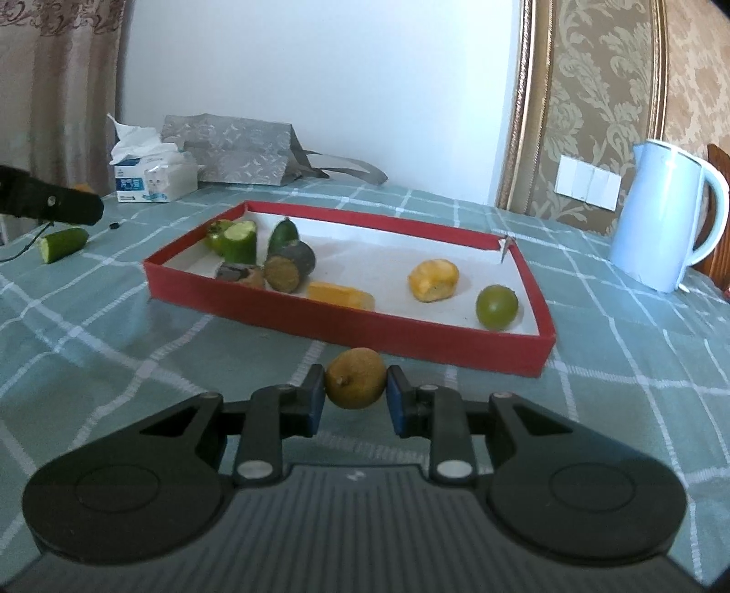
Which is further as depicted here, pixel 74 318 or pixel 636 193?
pixel 636 193

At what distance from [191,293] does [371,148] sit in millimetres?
694

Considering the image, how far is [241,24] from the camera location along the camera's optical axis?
2.315 ft

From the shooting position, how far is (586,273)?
0.398 m

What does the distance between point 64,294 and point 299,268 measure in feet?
0.784

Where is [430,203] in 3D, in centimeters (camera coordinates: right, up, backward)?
(13.4, 15.6, -58.8)

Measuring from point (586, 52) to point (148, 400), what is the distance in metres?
0.928

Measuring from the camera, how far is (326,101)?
775mm

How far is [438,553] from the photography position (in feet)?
0.121

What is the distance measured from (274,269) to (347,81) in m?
0.697

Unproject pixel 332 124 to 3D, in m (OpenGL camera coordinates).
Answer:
(-0.058, 0.426, -0.799)

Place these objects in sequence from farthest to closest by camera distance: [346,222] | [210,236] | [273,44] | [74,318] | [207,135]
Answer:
[273,44]
[207,135]
[346,222]
[210,236]
[74,318]

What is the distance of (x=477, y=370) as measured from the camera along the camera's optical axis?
0.715 ft

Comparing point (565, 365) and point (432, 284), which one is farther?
point (432, 284)

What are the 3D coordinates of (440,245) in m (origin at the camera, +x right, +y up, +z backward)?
(0.095, 0.051, -0.372)

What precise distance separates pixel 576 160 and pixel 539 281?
1.550 ft

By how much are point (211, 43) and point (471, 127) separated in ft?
2.572

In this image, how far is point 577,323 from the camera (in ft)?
0.925

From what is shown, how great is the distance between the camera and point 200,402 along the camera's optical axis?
0.081 metres

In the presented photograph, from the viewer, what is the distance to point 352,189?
0.625 metres

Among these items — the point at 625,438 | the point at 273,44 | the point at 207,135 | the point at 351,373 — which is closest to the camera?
the point at 351,373

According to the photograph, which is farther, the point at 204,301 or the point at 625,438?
the point at 204,301

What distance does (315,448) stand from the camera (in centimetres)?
15.6
